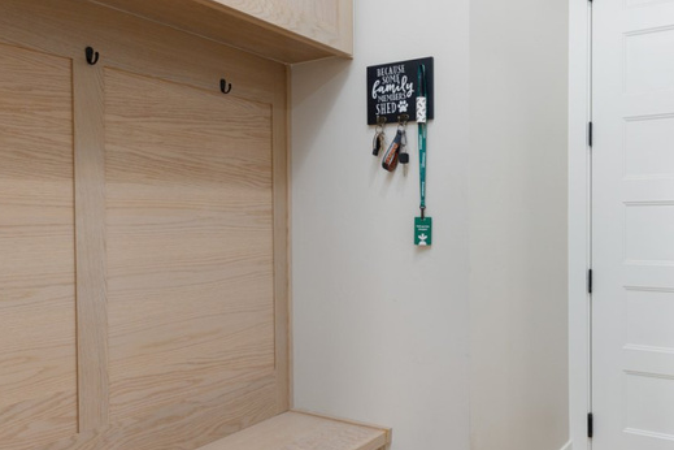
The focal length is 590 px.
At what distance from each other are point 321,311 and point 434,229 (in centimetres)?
52

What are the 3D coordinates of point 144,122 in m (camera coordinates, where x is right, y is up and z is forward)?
(-0.50, 0.28, 1.69)

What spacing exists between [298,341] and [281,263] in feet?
0.91

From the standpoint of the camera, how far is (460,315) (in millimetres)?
1698

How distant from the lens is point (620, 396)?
2.37 m

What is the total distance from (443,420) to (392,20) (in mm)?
1229

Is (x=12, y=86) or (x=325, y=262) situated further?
(x=325, y=262)

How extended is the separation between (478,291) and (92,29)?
125 centimetres

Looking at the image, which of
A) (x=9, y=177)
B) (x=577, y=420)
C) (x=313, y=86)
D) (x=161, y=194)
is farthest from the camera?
(x=577, y=420)

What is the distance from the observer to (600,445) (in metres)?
2.43

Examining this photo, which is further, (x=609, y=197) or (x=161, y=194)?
(x=609, y=197)

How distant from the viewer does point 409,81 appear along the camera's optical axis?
177 cm

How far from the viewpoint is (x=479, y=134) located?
1746 mm

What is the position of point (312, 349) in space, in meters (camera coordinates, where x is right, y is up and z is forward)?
(-0.07, -0.42, 2.04)

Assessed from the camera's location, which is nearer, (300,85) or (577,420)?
(300,85)

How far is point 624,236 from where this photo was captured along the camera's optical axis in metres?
2.35

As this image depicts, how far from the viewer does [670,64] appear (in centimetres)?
223

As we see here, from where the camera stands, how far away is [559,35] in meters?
2.36

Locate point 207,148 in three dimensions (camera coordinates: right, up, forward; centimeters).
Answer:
(-37, 23, 184)

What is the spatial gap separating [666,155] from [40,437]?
229 centimetres

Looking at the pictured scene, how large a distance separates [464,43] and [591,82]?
1.04 metres

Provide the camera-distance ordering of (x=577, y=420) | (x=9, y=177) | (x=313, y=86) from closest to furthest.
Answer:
(x=9, y=177) < (x=313, y=86) < (x=577, y=420)

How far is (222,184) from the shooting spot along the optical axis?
6.18ft
